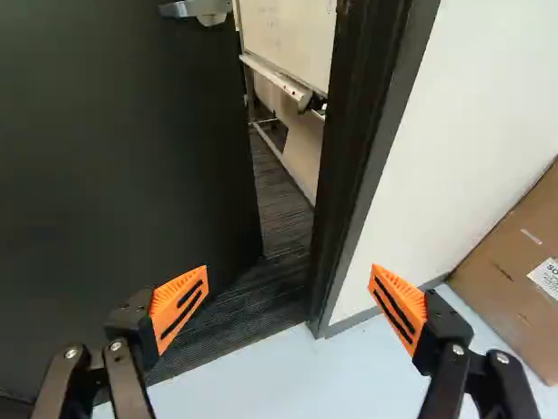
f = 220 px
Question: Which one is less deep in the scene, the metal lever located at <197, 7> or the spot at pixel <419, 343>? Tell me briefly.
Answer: The spot at pixel <419, 343> is nearer.

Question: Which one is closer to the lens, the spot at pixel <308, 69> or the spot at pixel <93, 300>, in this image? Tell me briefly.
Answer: Looks like the spot at pixel <93, 300>.

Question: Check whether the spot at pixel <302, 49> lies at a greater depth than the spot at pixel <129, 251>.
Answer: Yes.

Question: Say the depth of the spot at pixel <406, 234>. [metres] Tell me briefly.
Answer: Approximately 0.543 m.

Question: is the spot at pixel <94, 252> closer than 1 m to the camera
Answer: Yes.

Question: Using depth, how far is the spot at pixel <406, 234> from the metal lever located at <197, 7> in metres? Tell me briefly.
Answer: Best guess: 0.672 m.

